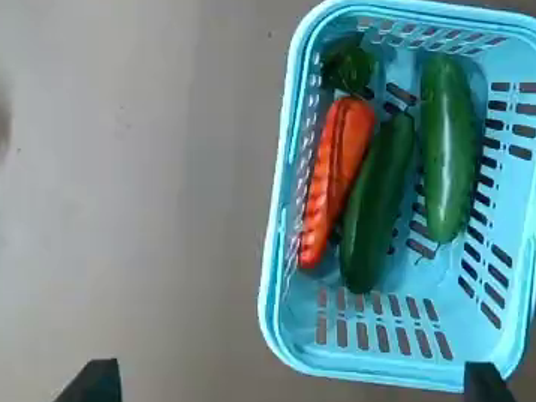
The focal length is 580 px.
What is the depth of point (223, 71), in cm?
54.4
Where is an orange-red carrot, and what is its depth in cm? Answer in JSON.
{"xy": [331, 174], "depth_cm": 52.0}
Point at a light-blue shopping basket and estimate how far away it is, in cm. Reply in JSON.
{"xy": [385, 332], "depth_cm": 48.6}
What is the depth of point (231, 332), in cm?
58.1
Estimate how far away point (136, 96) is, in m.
0.546
